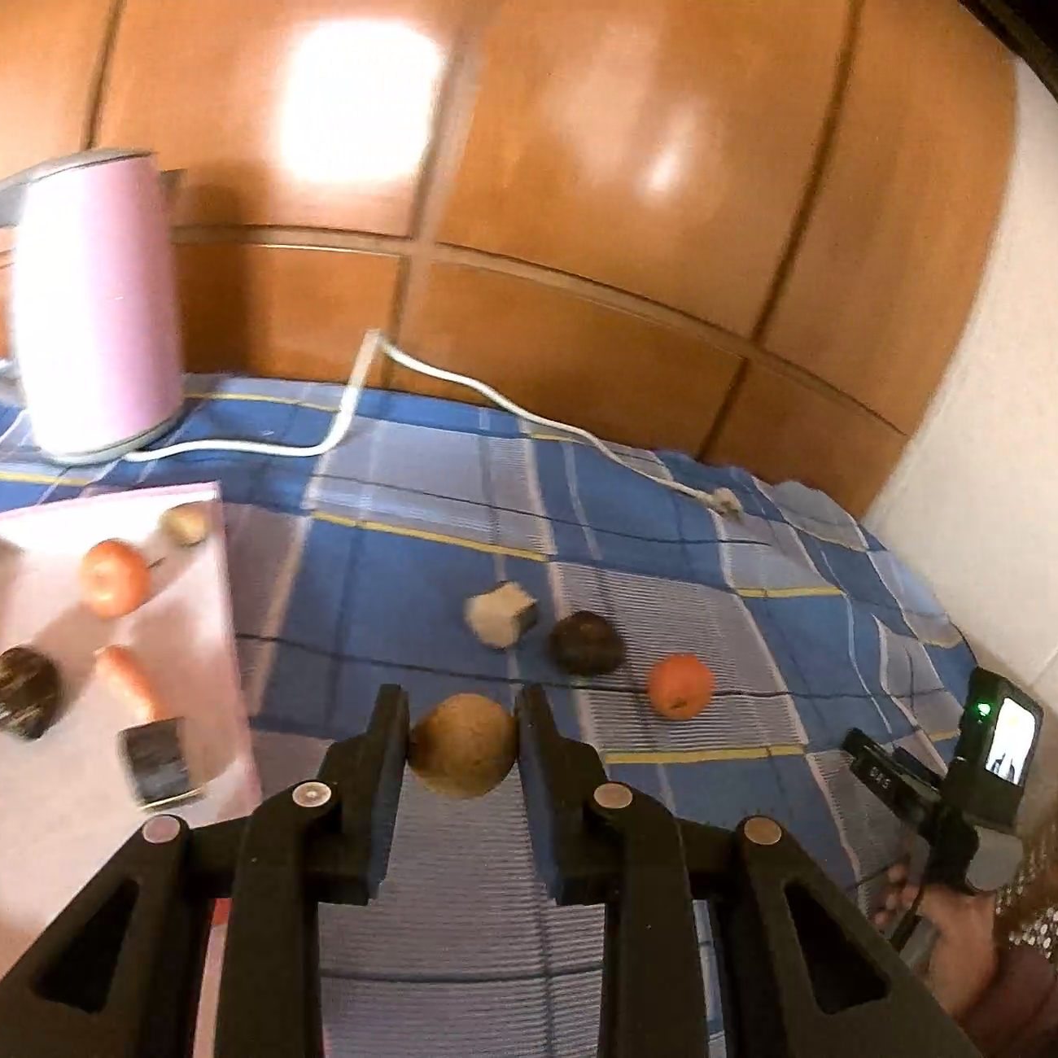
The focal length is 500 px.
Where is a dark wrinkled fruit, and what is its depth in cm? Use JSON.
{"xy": [586, 644], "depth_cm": 27.4}
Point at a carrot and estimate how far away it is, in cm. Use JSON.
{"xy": [120, 670], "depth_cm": 18.6}
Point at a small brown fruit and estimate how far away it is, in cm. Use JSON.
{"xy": [464, 744], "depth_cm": 10.8}
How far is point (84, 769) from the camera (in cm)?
16.2
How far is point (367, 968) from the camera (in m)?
0.141
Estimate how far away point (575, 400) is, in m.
0.519
